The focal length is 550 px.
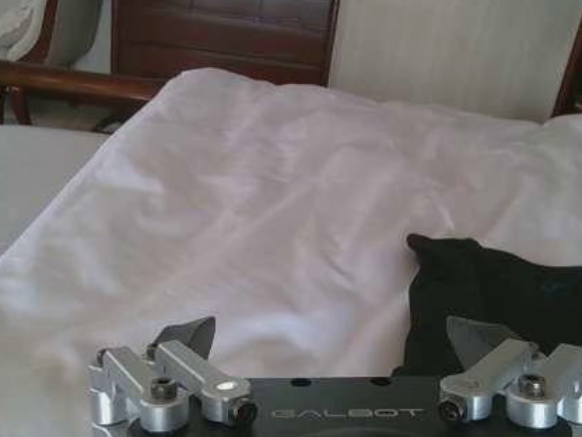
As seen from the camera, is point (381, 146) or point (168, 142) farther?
point (381, 146)

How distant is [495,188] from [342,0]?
2620 mm

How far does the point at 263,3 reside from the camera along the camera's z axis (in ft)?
9.068

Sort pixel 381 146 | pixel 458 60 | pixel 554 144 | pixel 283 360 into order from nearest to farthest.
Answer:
pixel 283 360 < pixel 381 146 < pixel 554 144 < pixel 458 60

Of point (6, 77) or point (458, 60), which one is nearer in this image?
point (6, 77)

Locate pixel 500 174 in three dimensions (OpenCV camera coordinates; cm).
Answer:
(36.9, -7.8, 96.5)

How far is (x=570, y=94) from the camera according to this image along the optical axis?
333.8cm

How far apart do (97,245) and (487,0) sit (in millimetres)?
3309

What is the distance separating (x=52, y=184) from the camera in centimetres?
108.6

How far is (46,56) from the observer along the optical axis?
8.538 ft

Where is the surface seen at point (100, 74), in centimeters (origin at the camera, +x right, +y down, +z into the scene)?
(-50.9, -38.3, 146.3)

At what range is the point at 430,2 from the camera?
3.219 meters

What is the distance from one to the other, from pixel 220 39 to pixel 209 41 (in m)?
0.058

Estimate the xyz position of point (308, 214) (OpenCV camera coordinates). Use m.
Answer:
(0.022, -0.005, 0.682)

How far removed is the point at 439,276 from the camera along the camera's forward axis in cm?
52.3

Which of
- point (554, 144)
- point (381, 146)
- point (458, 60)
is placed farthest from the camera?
point (458, 60)

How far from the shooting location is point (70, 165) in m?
1.183

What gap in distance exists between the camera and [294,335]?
1.504ft

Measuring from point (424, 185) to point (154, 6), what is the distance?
2.321 m

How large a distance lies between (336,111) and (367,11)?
7.454ft

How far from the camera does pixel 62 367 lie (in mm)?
356

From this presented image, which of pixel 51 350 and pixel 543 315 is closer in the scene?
pixel 51 350

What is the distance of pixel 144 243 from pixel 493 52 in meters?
3.305
